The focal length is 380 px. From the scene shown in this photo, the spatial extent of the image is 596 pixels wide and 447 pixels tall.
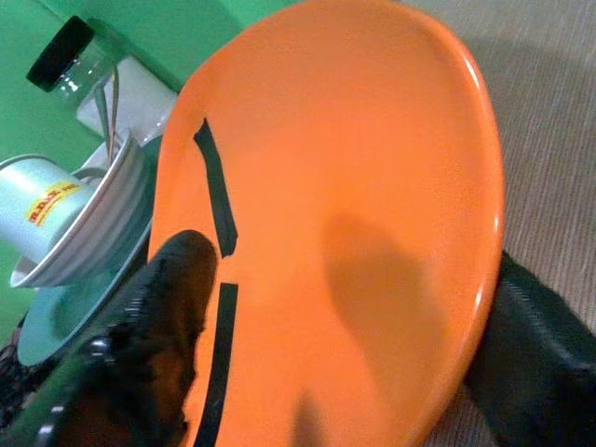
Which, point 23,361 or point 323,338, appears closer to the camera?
point 323,338

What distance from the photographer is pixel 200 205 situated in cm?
21.6

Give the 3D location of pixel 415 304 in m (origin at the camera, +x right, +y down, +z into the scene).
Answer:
(0.027, 0.019, 0.085)

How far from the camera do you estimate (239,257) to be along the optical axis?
0.173 metres

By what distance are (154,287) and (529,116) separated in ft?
0.472

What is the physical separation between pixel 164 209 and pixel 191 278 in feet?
0.573

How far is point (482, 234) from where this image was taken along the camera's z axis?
71 millimetres

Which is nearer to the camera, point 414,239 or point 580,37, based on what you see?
point 414,239

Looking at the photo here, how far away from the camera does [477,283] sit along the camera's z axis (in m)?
0.070

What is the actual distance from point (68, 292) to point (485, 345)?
410 mm

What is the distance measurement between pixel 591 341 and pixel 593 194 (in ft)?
0.227

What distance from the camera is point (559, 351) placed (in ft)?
0.198

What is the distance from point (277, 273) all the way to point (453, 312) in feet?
0.277

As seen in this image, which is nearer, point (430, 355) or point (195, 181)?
point (430, 355)

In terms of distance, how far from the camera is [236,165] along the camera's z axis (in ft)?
0.653

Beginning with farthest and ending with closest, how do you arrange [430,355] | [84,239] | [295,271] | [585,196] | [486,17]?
[84,239]
[486,17]
[295,271]
[585,196]
[430,355]

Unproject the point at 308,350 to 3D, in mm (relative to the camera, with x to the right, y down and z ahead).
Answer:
(3, 42, 119)

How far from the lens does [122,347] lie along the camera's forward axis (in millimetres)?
61

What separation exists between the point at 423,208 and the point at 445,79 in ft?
0.099

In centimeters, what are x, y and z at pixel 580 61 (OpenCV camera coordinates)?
(10.6, -5.9, 14.1)

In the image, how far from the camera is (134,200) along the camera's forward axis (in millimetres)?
289

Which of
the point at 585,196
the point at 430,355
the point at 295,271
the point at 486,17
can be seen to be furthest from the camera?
the point at 486,17

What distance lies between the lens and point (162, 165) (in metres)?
0.237
